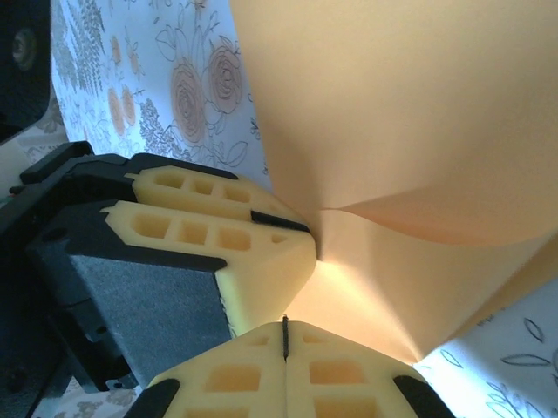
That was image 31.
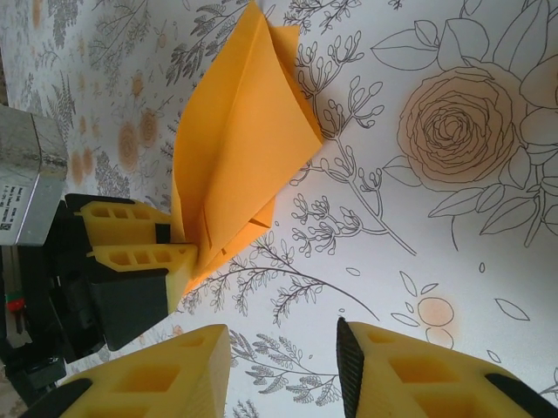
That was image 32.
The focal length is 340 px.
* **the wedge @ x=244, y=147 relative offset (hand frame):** Left: 1.9 cm, then up: 2.6 cm, then forward: 10.3 cm.
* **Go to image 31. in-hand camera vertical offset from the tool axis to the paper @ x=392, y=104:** Up: 6.0 cm.
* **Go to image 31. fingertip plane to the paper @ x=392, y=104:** 1.6 cm.
